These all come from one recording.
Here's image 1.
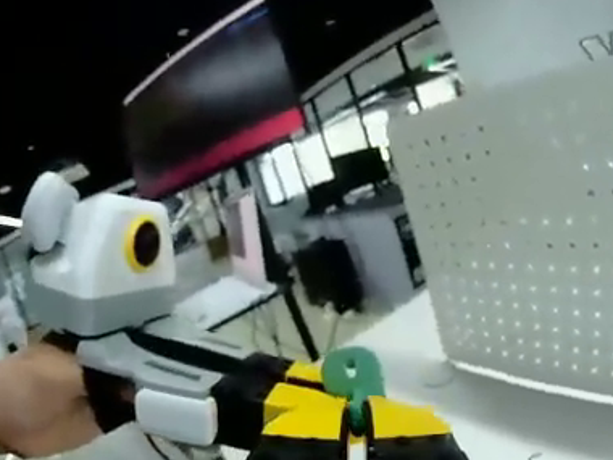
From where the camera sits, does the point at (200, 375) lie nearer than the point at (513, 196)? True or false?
True

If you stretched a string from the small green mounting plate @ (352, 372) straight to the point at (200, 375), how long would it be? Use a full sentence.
The straight-line distance between the small green mounting plate @ (352, 372) and the point at (200, 375) is 2.5 inches.

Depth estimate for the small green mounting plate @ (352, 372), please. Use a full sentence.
The camera is separated from the small green mounting plate @ (352, 372) by 4.9 inches.

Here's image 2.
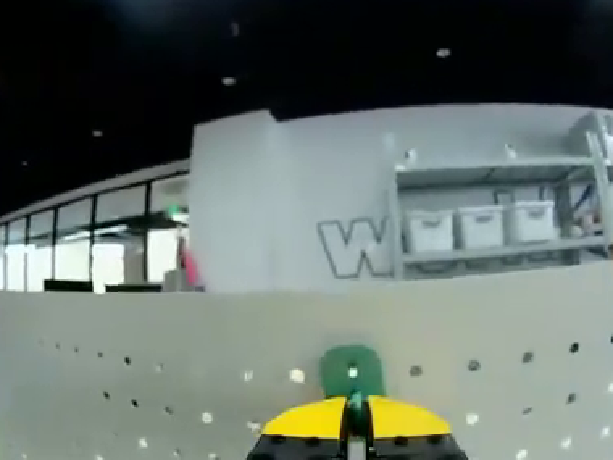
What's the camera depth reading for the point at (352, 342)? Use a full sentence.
Seen from the camera, the point at (352, 342) lies at a depth of 5.5 inches.

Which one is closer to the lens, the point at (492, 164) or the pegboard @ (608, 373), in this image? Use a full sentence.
Of the point at (492, 164) and the pegboard @ (608, 373), the camera is closer to the pegboard @ (608, 373).

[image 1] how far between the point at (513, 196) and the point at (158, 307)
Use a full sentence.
The point at (513, 196) and the point at (158, 307) are 12.8 inches apart.

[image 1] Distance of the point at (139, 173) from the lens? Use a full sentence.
In camera coordinates, the point at (139, 173) has a depth of 36.4 inches.

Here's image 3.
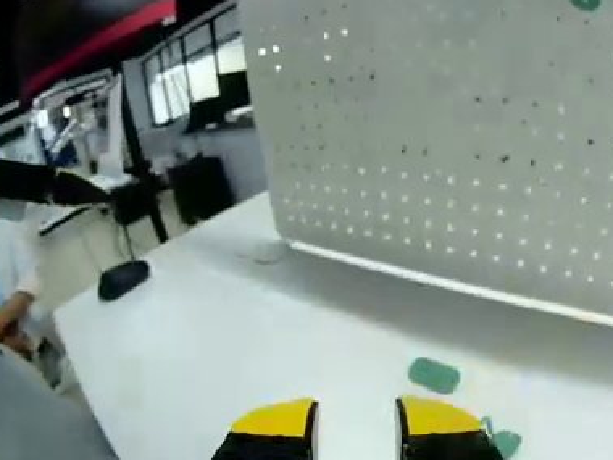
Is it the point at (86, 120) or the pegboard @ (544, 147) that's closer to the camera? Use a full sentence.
From the camera's viewpoint, the closer of the point at (86, 120) and the pegboard @ (544, 147) is the pegboard @ (544, 147).

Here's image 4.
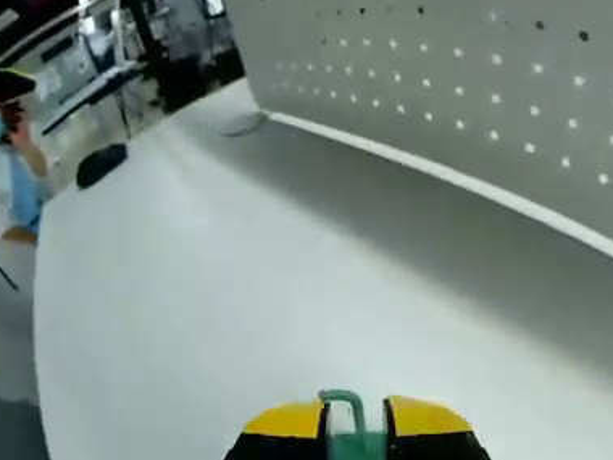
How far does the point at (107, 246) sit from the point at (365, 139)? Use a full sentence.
The 3D distance between the point at (365, 139) and the point at (107, 246) comes to 10.8 inches.

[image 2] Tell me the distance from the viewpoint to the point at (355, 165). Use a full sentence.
From the look of it, the point at (355, 165) is 109.3 inches from the camera.

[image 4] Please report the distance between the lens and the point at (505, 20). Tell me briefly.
The point at (505, 20) sits 5.3 inches from the camera.

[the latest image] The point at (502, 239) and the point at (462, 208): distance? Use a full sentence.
The distance of the point at (502, 239) from the point at (462, 208) is about 1.5 inches.

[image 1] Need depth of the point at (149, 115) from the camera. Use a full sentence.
The distance from the camera to the point at (149, 115) is 33.4 inches.

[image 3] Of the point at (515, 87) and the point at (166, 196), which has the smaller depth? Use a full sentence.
Of the point at (515, 87) and the point at (166, 196), the shallower in depth is the point at (515, 87).

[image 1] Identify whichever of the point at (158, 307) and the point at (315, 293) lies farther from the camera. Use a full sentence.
As for the point at (158, 307) and the point at (315, 293), the farther away is the point at (315, 293).

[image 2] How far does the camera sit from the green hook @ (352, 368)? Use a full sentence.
The picture puts the green hook @ (352, 368) at a depth of 5.2 inches.

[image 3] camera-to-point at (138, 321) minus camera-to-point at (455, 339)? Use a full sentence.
Seen from the camera, the point at (138, 321) lies further off than the point at (455, 339) by about 4.6 inches.

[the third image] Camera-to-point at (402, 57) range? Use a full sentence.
In camera coordinates, the point at (402, 57) has a depth of 11.0 inches.

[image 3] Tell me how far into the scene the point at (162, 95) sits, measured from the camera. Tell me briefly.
The scene depth at the point at (162, 95) is 195.4 inches.

